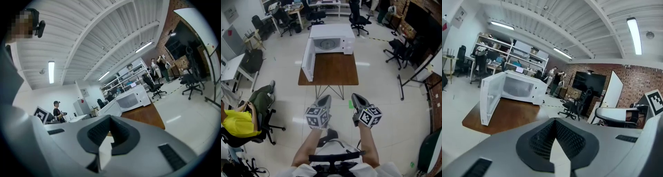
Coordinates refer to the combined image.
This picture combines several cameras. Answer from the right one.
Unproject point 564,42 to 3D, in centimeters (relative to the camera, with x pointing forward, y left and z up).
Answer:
(292.8, -57.6, 224.7)

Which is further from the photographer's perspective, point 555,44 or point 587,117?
point 555,44

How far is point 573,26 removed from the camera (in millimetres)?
1662

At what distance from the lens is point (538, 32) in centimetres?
263.7

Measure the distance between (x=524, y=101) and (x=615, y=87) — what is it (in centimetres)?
203.1

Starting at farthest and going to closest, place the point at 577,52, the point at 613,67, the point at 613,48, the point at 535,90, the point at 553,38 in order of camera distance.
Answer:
the point at 577,52 > the point at 553,38 > the point at 613,67 > the point at 613,48 > the point at 535,90

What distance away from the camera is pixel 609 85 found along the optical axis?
1.216 m

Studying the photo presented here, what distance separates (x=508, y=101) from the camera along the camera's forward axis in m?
0.576

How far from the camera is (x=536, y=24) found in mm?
2076

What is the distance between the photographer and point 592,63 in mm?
2965

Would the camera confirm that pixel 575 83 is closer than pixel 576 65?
Yes

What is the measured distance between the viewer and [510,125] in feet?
1.161

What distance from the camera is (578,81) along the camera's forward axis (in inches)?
102.98

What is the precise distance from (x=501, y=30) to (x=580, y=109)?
16.509 feet

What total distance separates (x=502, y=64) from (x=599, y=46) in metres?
3.577

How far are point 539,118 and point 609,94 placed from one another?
1.595 meters

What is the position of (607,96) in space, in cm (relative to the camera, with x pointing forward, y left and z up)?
(127.4, -122.7, -20.8)
